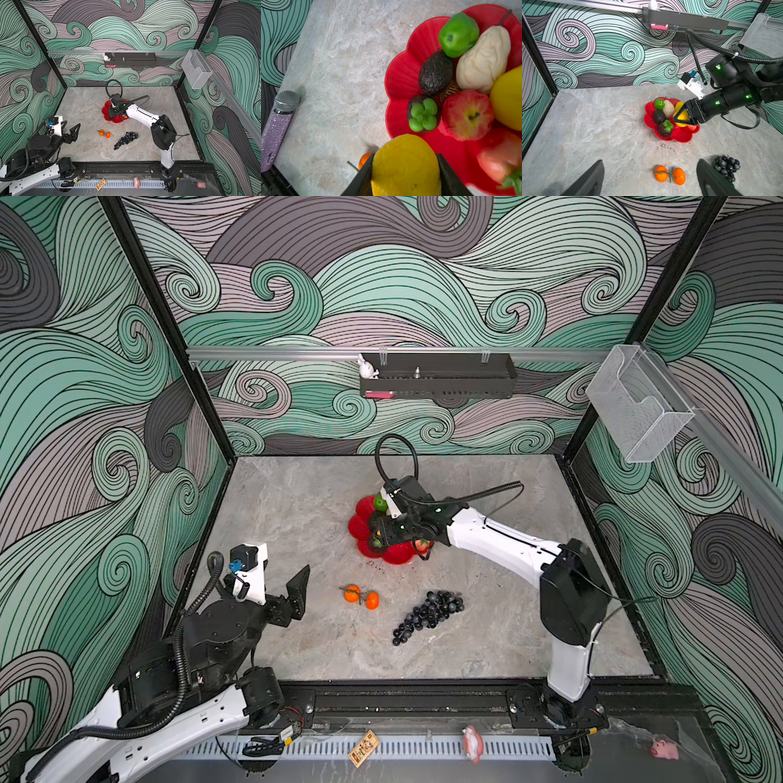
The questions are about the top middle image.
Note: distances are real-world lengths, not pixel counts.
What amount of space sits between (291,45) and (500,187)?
0.667 m

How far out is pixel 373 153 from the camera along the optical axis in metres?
0.092

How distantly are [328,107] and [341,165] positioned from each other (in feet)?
0.481

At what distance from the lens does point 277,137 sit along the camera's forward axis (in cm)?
37.2

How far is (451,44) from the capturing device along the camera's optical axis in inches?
5.31

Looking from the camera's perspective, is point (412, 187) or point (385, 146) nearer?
point (412, 187)

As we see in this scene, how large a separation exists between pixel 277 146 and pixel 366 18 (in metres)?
0.443

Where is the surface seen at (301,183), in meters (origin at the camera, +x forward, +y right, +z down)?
(0.342, -0.244, 0.219)

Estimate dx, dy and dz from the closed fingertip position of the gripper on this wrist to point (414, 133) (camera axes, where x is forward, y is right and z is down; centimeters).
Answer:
(10.0, 3.0, 1.0)

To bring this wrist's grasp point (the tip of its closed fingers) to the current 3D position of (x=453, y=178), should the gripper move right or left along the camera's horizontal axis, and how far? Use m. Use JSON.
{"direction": "right", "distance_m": 0.026}

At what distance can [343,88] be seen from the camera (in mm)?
314

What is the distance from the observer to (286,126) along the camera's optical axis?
1.231 ft

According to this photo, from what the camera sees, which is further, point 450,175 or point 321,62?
point 321,62

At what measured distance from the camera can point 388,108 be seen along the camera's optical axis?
19.4 cm

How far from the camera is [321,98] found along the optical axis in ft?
1.132

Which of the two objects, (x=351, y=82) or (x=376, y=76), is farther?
(x=351, y=82)

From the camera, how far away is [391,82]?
20.3cm

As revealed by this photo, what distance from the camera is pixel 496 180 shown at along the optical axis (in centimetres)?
11.4

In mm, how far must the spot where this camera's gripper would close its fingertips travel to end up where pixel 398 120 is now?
105

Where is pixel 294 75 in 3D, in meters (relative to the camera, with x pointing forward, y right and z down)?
(0.410, -0.315, -0.071)

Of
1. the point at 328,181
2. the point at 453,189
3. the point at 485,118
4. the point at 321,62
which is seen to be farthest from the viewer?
the point at 321,62

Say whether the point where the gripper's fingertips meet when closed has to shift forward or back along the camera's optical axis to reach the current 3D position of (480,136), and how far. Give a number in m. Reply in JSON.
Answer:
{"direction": "forward", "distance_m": 0.028}

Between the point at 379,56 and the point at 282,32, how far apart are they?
39.8 centimetres

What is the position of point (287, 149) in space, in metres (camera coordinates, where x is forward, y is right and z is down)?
(0.382, -0.311, 0.145)

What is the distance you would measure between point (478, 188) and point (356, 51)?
0.353 m

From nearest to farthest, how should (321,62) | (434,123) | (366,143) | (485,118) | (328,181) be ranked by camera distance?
(485,118) < (434,123) < (366,143) < (328,181) < (321,62)

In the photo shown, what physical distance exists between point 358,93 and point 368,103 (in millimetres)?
38
